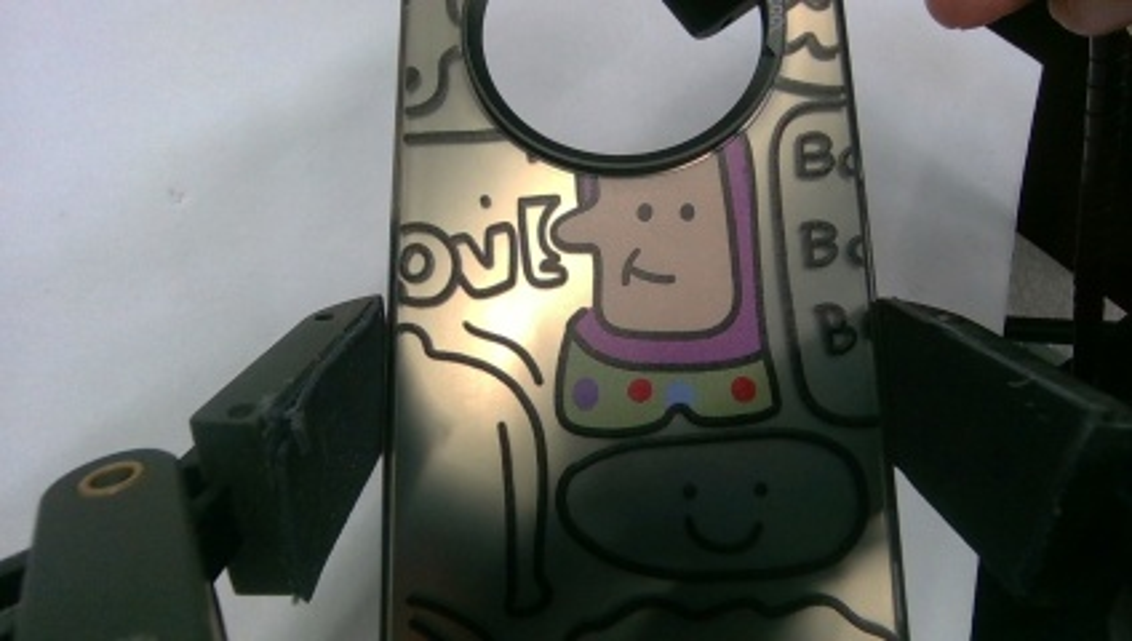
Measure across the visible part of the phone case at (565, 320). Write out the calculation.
Real size ≈ 7.3 cm
Endpoints: (391, 320), (866, 320)
Apparent size = 866 - 391 = 475 px
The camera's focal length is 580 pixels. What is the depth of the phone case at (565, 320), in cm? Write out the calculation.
Distance from the camera = focal length * real size / apparent size = 580 * 7.3 / 475 = 8.9 cm
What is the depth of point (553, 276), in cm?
8.9
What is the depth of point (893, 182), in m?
0.255
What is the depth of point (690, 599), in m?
0.082
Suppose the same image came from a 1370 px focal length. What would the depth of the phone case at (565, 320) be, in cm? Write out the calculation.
Distance from the camera = focal length * real size / apparent size = 1370 * 7.3 / 475 = 21.1 cm
